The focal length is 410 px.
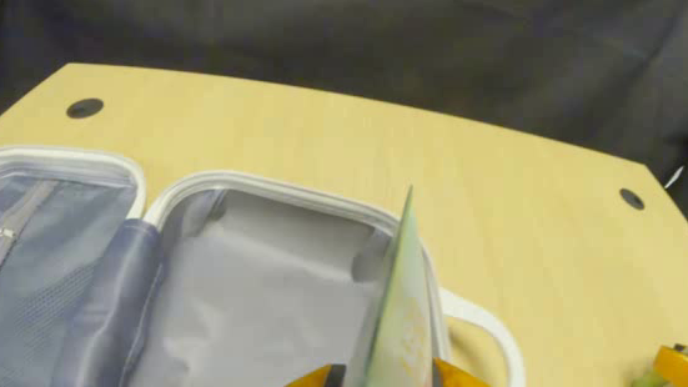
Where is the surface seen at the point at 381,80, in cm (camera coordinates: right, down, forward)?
(8.3, -29.8, 89.0)

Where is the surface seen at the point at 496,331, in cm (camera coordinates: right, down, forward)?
(12.9, 13.6, 30.7)

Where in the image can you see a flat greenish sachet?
[390,368]

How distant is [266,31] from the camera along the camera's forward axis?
2.761ft

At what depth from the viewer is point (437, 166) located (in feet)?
2.064

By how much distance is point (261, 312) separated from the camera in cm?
33.7

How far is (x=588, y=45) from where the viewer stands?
28.62 inches

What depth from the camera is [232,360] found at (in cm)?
28.7

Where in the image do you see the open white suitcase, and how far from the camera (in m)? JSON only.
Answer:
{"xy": [146, 312], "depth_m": 0.286}

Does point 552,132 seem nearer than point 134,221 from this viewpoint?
No

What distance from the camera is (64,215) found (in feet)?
1.083

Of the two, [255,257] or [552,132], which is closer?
[255,257]

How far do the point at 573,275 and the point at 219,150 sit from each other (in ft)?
1.759

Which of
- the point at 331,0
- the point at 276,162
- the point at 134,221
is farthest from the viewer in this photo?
the point at 331,0

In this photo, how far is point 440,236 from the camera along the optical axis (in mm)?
496

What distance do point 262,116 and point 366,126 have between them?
18.2 cm

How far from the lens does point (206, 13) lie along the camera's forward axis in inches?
32.33

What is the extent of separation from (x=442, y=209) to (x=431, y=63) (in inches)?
18.63

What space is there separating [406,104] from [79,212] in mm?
760
